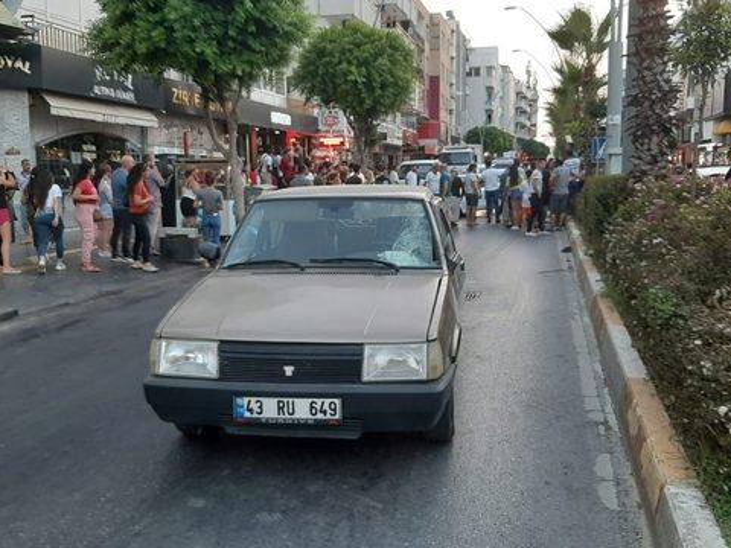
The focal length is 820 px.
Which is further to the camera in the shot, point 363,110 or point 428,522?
point 363,110

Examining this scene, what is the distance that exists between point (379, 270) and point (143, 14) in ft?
37.8

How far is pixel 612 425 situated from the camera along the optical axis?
5.58 m

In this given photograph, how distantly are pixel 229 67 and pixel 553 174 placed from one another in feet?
29.6

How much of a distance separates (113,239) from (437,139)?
58.7m

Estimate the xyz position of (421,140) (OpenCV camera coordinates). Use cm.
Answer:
(447, -1073, 6613)

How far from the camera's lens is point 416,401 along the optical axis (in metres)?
4.36

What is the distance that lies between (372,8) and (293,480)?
149 feet

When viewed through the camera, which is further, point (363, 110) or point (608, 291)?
point (363, 110)

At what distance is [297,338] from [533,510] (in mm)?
1514

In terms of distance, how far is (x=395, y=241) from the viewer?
18.9ft

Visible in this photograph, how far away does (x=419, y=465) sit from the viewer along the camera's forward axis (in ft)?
15.9

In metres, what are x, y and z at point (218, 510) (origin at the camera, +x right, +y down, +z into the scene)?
(-0.75, 1.21, 4.21)

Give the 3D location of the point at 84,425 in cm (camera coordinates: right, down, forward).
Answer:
(-191, 103, 557)

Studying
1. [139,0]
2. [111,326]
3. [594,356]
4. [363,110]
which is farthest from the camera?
[363,110]

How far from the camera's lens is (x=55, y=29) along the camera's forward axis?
18862 mm

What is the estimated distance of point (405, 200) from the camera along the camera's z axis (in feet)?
19.9

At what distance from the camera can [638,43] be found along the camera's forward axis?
12062 mm

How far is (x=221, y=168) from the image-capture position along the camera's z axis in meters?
17.8

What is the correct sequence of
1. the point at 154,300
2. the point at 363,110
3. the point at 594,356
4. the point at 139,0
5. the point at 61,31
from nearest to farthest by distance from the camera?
the point at 594,356 → the point at 154,300 → the point at 139,0 → the point at 61,31 → the point at 363,110

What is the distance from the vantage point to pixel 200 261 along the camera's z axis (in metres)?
14.7

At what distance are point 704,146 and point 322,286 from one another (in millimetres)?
64023
